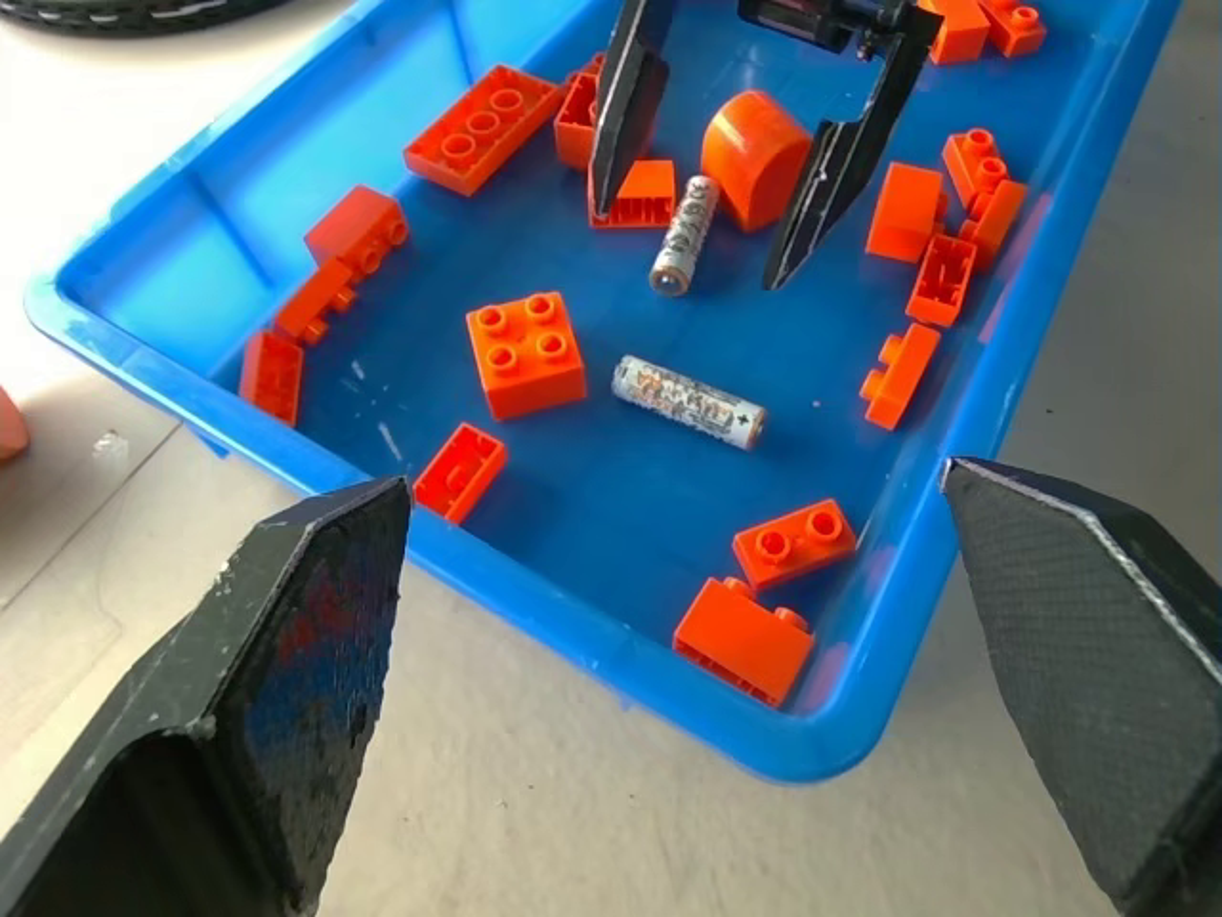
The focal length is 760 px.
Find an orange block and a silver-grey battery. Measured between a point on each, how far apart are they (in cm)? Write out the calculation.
Orange block: pixel (527, 358), depth ≈ 22.1 cm
Silver-grey battery: pixel (707, 409), depth ≈ 21.6 cm
Offset across the image ≈ 5.4 cm
Depth offset = 22.1 - 21.6 = 0.5 cm
Straight-line distance = sqrt(offset across the image^2 + depth offset^2) = sqrt(5.4^2 + 0.5^2) = 5.4 cm
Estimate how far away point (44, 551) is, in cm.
22.2
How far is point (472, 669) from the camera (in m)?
0.199
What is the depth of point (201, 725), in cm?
5.5
